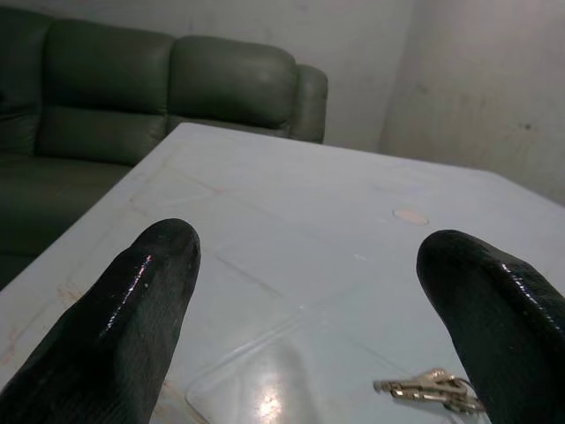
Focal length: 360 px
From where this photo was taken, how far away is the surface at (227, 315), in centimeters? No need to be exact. Roughly 27 cm.
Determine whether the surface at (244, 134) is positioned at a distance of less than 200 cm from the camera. yes
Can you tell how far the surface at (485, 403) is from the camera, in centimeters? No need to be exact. 7 cm, roughly.
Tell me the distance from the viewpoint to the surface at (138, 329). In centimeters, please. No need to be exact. It's roughly 6 cm from the lens.
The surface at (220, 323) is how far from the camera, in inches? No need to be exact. 10 in, roughly.
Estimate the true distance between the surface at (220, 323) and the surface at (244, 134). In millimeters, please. Just about 658 mm.
